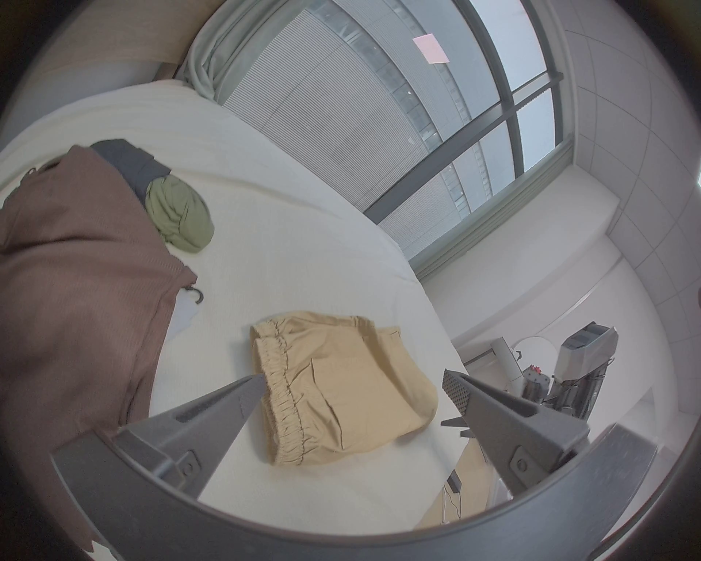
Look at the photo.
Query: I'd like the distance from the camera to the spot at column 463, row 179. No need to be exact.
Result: 1.4 meters.
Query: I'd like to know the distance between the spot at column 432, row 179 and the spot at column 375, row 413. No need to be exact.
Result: 1.6 meters.
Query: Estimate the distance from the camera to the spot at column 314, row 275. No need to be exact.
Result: 0.4 meters.
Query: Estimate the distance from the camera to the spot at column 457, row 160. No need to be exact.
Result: 1.3 meters.
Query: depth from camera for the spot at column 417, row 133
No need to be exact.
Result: 1.1 meters.
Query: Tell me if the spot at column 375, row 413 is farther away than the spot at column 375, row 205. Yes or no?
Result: No.
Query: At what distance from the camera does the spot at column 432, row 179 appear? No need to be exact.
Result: 1.4 meters.
